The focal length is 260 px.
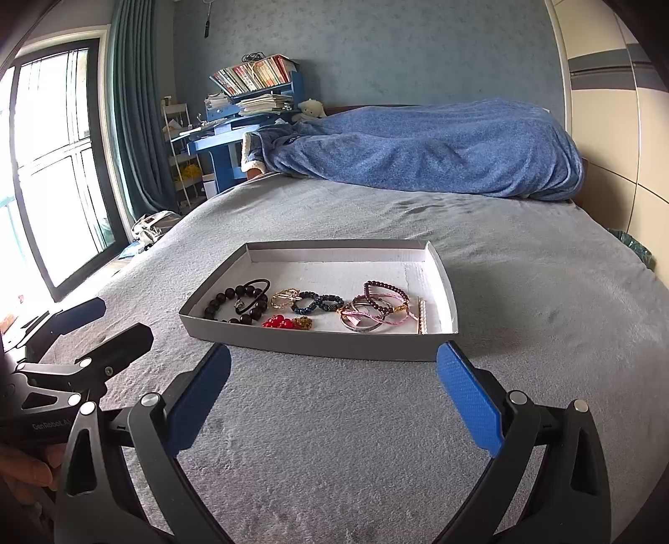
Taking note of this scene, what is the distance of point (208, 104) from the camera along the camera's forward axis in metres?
1.470

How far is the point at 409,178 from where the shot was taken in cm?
83.1

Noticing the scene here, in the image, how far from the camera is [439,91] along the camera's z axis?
124.1 cm

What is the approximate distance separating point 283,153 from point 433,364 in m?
0.995

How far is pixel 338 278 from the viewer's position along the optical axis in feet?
1.162

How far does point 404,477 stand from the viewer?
0.131 m

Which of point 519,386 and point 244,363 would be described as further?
point 244,363

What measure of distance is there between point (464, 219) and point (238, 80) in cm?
174.0

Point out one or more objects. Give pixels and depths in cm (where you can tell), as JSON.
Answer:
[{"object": "dark blue beaded bracelet", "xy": [315, 304]}, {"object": "black bead bracelet", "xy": [227, 302]}, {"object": "blue desk", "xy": [217, 146]}, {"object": "silver bangle", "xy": [363, 326]}, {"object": "blue blanket", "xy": [426, 146], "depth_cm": 79.6}, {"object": "dark purple bead bracelet", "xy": [384, 295]}]

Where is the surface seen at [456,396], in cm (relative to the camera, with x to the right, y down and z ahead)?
(5.1, 4.9, 8.7)

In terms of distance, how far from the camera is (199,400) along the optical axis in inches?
3.05

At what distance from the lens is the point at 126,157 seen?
128.7 cm

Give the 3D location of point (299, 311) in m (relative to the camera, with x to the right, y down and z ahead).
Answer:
(-0.037, 0.043, 0.295)

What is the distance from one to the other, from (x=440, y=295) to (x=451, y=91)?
1.660m

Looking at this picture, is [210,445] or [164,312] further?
[164,312]

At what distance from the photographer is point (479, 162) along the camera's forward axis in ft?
2.373

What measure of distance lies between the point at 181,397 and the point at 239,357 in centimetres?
18.7
